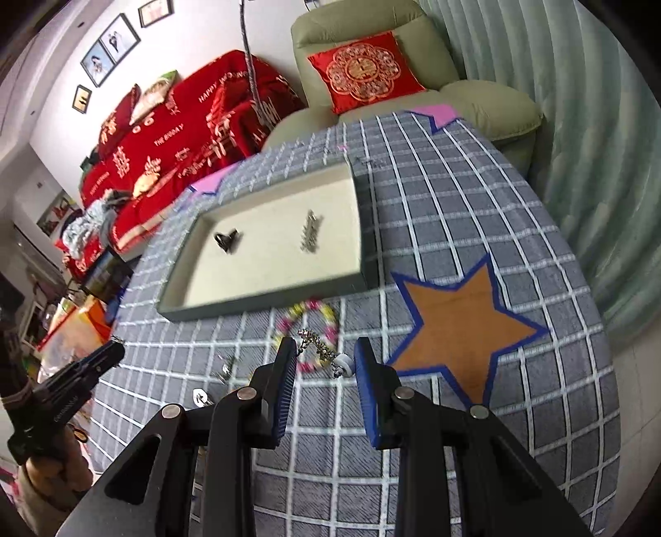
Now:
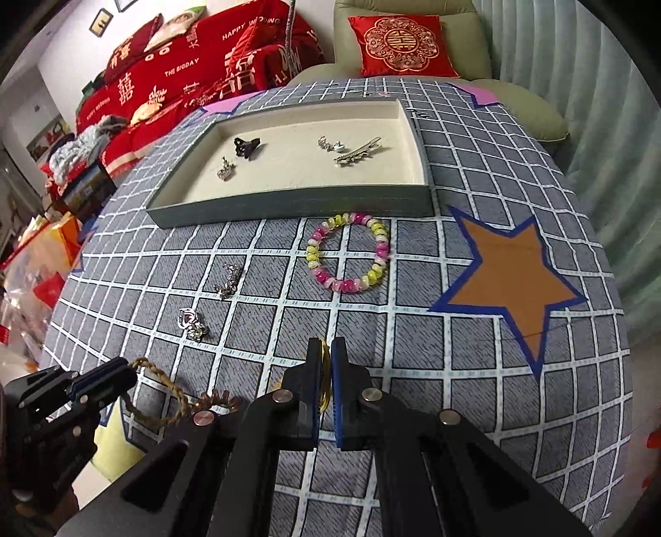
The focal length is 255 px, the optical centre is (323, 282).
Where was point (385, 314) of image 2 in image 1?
[335, 387]
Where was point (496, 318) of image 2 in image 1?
[434, 377]
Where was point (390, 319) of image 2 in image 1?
[339, 391]
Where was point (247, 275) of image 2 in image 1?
[238, 362]
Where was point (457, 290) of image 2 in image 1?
[397, 358]
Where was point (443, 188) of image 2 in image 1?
[389, 254]
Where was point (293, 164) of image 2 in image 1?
[264, 254]
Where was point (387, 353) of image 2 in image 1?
[337, 417]
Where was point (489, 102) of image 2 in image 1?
[448, 121]
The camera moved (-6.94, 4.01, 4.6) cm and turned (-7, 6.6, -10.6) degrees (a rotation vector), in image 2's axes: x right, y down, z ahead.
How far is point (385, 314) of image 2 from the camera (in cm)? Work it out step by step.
In image 1: (335, 387)
Lens distortion: too large to triangulate
Depth by eye ≈ 16.6 cm
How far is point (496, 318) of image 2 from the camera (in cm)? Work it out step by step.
In image 1: (434, 377)
Lens distortion: too large to triangulate
Depth by eye ≈ 15.0 cm
